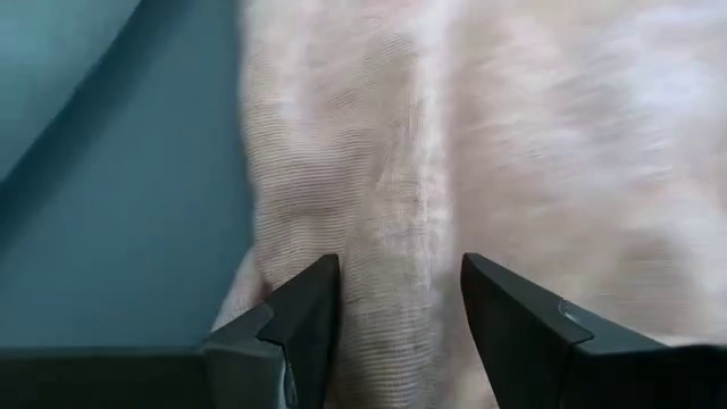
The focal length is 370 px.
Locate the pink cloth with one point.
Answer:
(398, 227)

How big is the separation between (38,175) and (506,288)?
0.440 feet

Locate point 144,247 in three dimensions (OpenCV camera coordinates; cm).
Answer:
(-7.1, 1.2, 11.6)

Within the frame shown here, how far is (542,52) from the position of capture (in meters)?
0.145

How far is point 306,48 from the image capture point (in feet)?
0.434

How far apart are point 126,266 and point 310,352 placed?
76mm

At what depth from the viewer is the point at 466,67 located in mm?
138

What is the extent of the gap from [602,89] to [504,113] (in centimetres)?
4.5

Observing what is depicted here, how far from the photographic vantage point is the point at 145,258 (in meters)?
0.116

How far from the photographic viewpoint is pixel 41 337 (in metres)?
0.103

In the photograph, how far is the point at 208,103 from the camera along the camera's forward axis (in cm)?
12.9

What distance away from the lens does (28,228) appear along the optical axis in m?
0.106

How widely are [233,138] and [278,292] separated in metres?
0.072

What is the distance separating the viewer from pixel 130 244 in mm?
115

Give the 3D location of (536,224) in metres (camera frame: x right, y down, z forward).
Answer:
(0.059, 0.005, 0.126)
